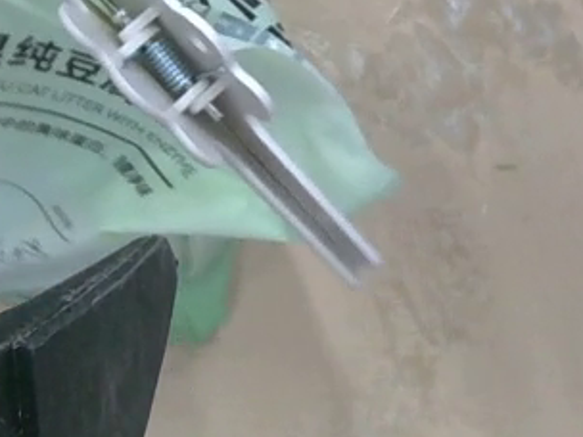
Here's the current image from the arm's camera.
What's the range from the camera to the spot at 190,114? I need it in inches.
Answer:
7.7 inches.
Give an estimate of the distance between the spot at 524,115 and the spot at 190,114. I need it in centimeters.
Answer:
31.1 centimeters.
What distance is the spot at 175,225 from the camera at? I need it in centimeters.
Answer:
26.0 centimeters.
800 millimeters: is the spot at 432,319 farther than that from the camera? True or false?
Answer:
False.
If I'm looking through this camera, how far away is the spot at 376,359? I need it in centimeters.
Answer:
42.6 centimeters.
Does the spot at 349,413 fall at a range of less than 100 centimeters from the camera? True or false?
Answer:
True.
